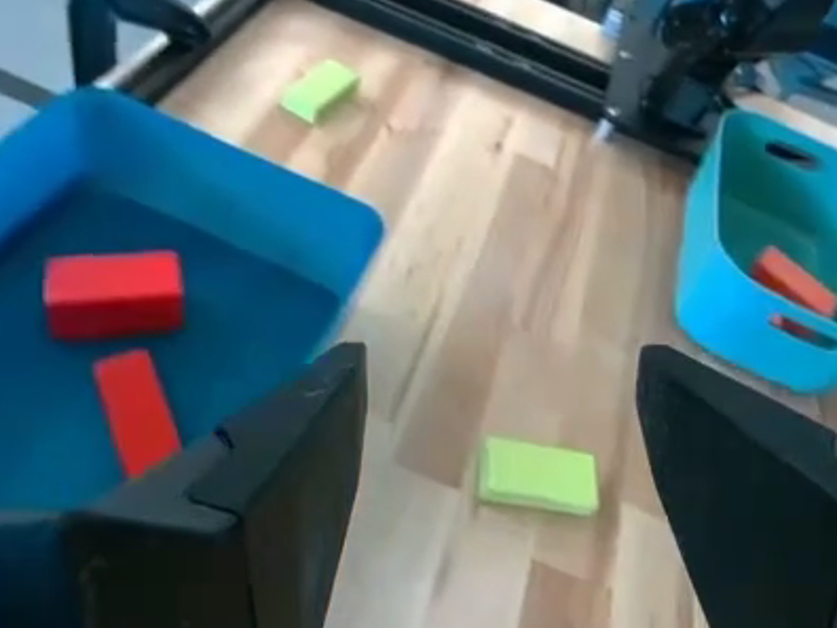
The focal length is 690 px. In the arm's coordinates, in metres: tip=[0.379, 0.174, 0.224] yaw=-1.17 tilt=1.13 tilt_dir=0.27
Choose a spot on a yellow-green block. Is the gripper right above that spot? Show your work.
Yellow-green block: pixel (540, 476)
Spot straight below the gripper: below the image
Error right in the image: about 0.095 m
Error up in the image: about 0.101 m
Image right, in the arm's axes = (cos(yaw), sin(yaw)) = (cos(-1.17), sin(-1.17)) = (0.390, -0.921)
Image up, in the arm's axes = (-sin(yaw), cos(yaw)) = (0.921, 0.390)
Move = error right * image right + error up * image up = 0.095 * (0.390, -0.921) + 0.101 * (0.921, 0.390) = (0.130, -0.048) m
New position = tip + move = (0.379, 0.174) + (0.130, -0.048) = (0.509, 0.126) m
Length of the move = sqrt(0.130^2 + (-0.048)^2) = 0.139 m
Lined up (within 0.02 m)? 0.139 >= 0.02, so no
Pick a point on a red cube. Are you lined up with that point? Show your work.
Red cube: pixel (113, 292)
Spot straight below the gripper: below the image
Error right in the image: about -0.127 m
Error up in the image: about 0.151 m
Image right, in the arm's axes = (cos(yaw), sin(yaw)) = (cos(-1.17), sin(-1.17)) = (0.390, -0.921)
Image up, in the arm's axes = (-sin(yaw), cos(yaw)) = (0.921, 0.390)
Move = error right * image right + error up * image up = -0.127 * (0.390, -0.921) + 0.151 * (0.921, 0.390) = (0.090, 0.176) m
New position = tip + move = (0.379, 0.174) + (0.090, 0.176) = (0.469, 0.350) m
Length of the move = sqrt(0.090^2 + 0.176^2) = 0.198 m
Lined up (within 0.02 m)? 0.198 >= 0.02, so no
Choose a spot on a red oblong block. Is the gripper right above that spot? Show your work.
Red oblong block: pixel (144, 434)
Spot straight below the gripper: below the image
Error right in the image: about -0.096 m
Error up in the image: about 0.092 m
Image right, in the arm's axes = (cos(yaw), sin(yaw)) = (cos(-1.17), sin(-1.17)) = (0.390, -0.921)
Image up, in the arm's axes = (-sin(yaw), cos(yaw)) = (0.921, 0.390)
Move = error right * image right + error up * image up = -0.096 * (0.390, -0.921) + 0.092 * (0.921, 0.390) = (0.047, 0.124) m
New position = tip + move = (0.379, 0.174) + (0.047, 0.124) = (0.426, 0.298) m
Length of the move = sqrt(0.047^2 + 0.124^2) = 0.133 m
Lined up (within 0.02 m)? 0.133 >= 0.02, so no
